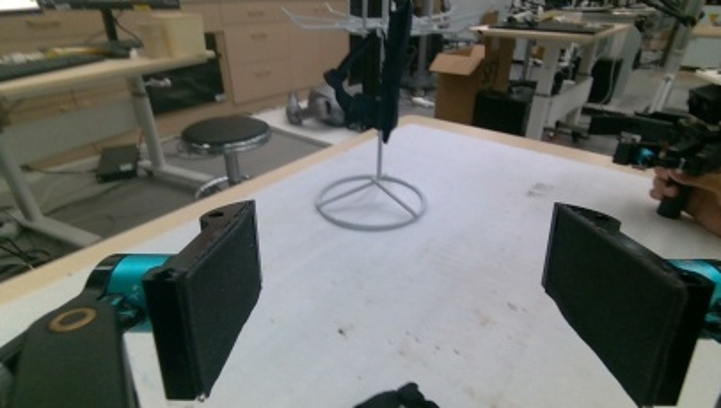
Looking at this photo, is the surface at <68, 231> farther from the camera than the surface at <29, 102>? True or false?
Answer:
False.
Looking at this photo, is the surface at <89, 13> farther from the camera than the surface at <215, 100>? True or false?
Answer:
False.
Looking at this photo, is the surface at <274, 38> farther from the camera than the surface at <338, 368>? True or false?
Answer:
True.
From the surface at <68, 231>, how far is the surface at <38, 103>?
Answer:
About 1.04m.
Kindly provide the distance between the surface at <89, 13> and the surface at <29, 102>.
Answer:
About 0.56m.
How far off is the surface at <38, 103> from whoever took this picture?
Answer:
About 2.03m.
